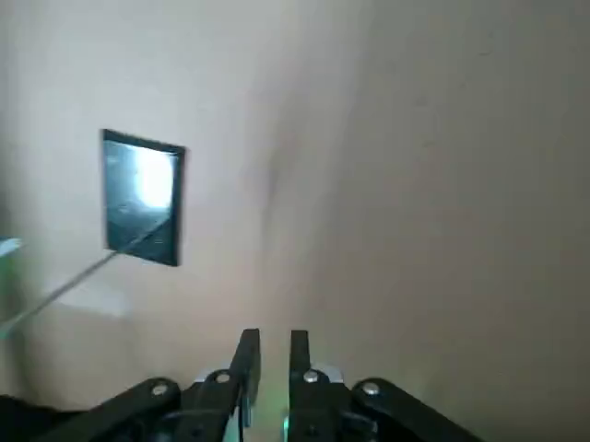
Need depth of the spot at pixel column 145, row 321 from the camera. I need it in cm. 67.7 cm.
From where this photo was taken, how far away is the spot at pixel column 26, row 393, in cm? 82.8 cm.
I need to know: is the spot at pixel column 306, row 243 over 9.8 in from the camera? Yes.
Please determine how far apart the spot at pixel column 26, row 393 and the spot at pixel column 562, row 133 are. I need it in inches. 45.5 in.
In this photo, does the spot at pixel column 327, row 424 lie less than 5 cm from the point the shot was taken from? No.
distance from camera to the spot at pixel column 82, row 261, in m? 0.644 m.
